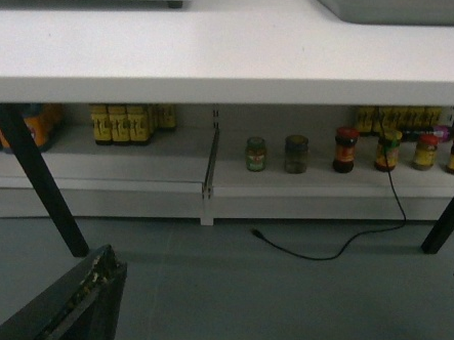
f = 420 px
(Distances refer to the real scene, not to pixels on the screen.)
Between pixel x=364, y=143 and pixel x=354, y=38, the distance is one hundred eight centimetres.
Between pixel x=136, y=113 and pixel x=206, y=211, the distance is thirty-nine centimetres.
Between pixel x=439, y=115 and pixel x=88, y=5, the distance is one hundred twenty-nine centimetres.
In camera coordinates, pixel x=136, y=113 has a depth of one hundred thirty-four centimetres.
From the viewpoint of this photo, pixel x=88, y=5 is fifty-three centimetres away.
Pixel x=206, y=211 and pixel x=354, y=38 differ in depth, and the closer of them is pixel x=354, y=38.
